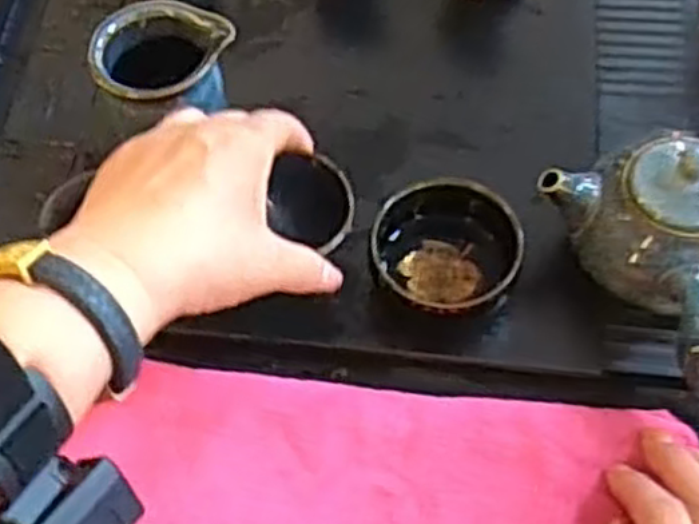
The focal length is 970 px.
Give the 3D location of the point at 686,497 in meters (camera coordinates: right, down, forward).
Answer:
(0.137, 0.097, 0.403)

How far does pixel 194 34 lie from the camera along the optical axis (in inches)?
20.05

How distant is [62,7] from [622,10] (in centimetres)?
35.5

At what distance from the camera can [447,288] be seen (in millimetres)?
503

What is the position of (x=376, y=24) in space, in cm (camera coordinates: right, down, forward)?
(1.7, -16.1, 67.1)

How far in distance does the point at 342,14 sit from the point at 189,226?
0.348 m

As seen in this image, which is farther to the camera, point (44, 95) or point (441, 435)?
point (44, 95)

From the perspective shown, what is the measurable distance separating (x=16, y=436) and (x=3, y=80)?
367 mm

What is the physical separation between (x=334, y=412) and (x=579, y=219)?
15.2 cm

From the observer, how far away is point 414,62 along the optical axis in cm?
66.9

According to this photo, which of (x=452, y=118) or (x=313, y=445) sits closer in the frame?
(x=313, y=445)

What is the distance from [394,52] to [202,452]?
33.8cm

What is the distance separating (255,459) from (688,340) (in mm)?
199

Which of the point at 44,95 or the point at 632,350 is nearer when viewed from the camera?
the point at 632,350

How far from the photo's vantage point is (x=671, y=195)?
0.464 metres

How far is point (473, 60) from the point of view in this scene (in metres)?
0.647

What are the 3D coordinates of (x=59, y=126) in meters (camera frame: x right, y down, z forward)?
(-0.176, -0.082, 0.580)

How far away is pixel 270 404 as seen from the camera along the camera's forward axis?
461 mm

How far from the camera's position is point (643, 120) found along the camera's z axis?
0.575 metres

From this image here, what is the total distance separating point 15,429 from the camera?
29.9cm

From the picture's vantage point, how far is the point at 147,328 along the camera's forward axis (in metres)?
0.350
